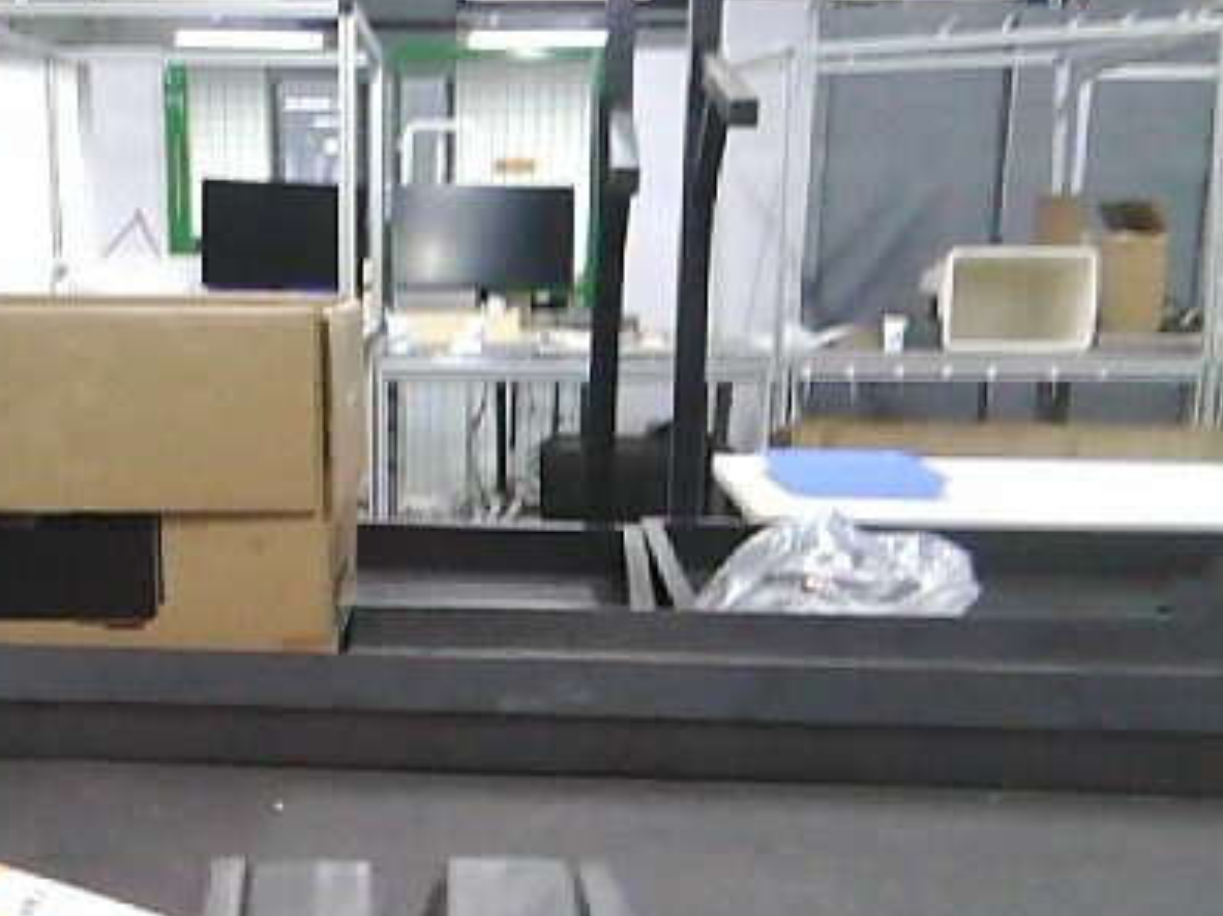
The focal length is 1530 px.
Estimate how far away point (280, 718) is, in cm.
100.4
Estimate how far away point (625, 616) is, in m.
1.228
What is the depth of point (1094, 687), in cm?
95.1
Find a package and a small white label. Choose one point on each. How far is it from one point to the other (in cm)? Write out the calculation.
Package: pixel (802, 566), depth ≈ 180.2 cm
Small white label: pixel (17, 898), depth ≈ 38.6 cm
Difference in the image plane ≈ 56.7 cm
Depth difference = 180.2 - 38.6 = 141.6 cm
Total distance = sqrt(difference in the image plane^2 + depth difference^2) = sqrt(56.7^2 + 141.6^2) = 152.5 cm
